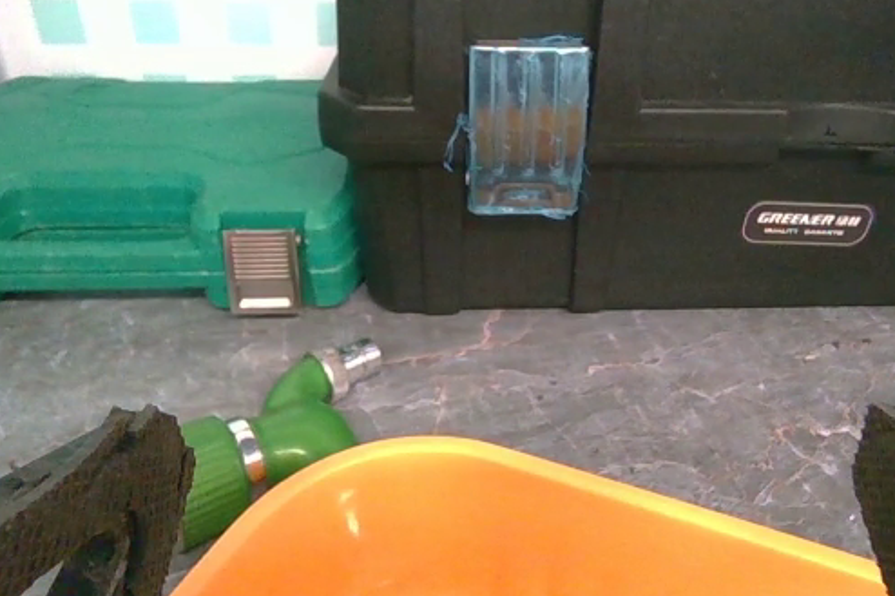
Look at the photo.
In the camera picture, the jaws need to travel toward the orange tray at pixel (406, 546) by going down.
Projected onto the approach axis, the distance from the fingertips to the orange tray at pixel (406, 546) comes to 7.1 centimeters.
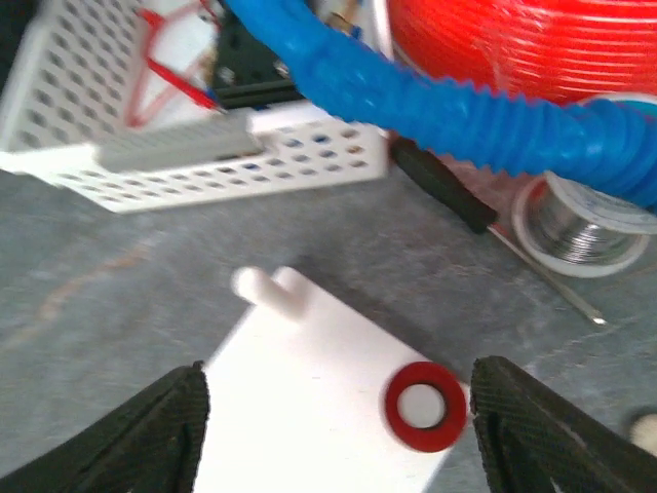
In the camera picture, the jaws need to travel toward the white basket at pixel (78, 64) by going up.
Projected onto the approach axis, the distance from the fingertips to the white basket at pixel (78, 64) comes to 21.0 centimeters.
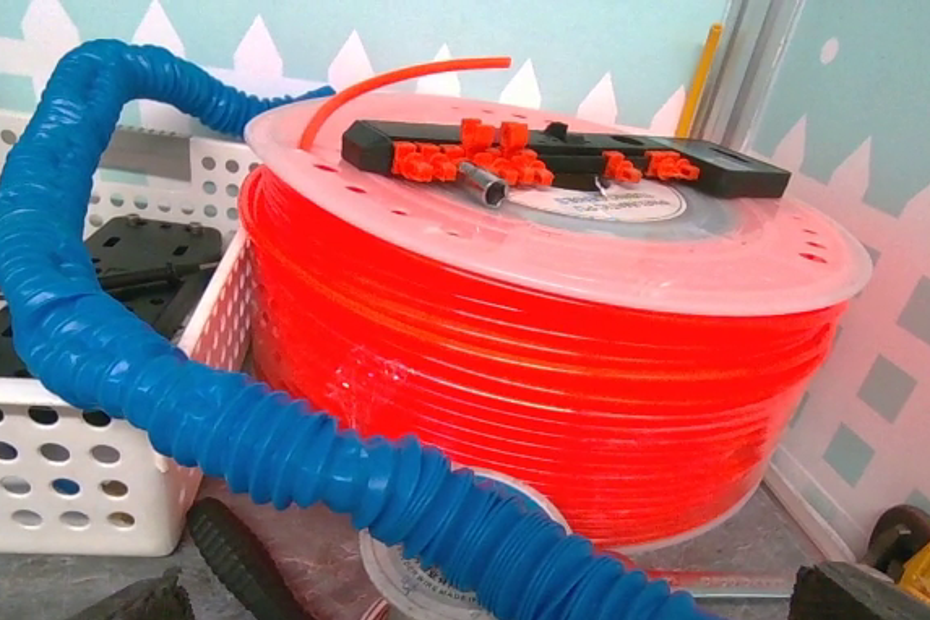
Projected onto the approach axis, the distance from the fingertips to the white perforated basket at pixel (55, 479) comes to 9.2 centimeters.
